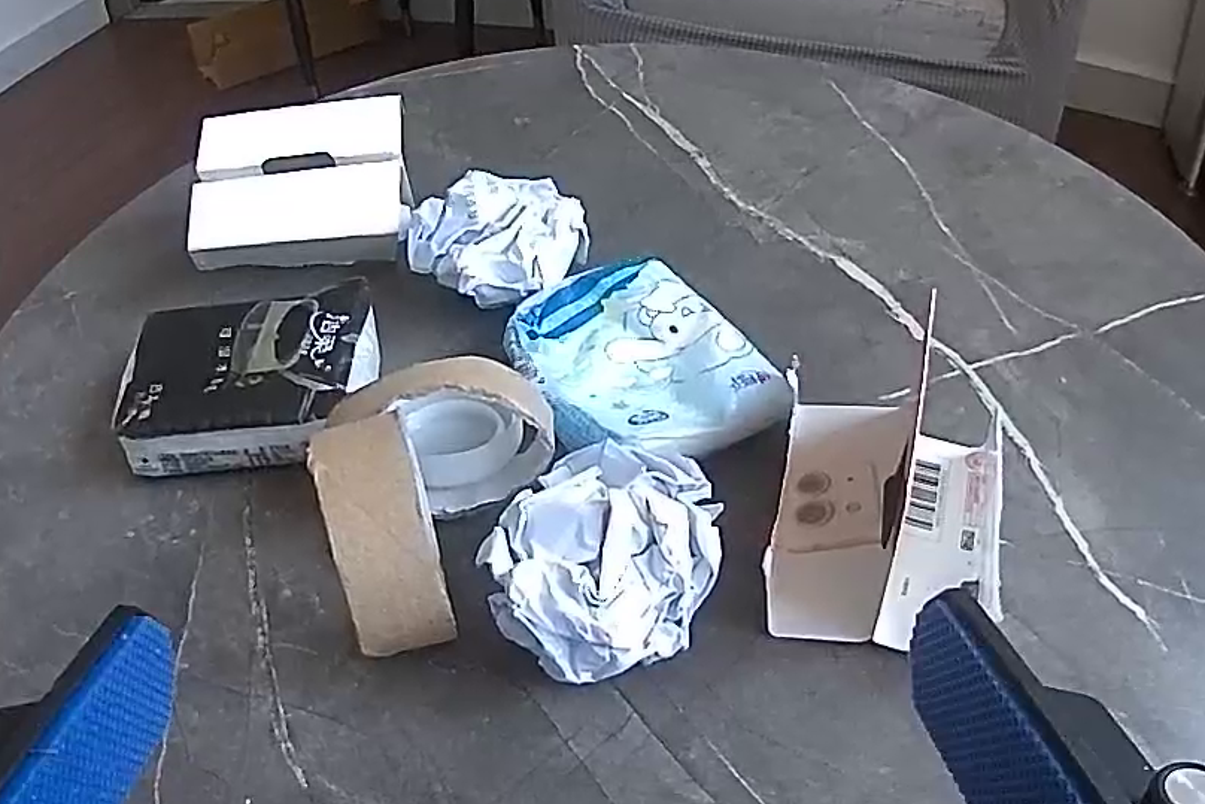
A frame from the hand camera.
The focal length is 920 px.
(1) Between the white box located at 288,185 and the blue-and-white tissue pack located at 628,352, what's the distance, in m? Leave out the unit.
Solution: 0.134
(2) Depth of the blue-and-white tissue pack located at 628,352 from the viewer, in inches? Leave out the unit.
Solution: 10.4
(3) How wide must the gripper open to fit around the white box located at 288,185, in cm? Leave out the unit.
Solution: 7.6
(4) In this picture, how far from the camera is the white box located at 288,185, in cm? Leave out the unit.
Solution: 30.7
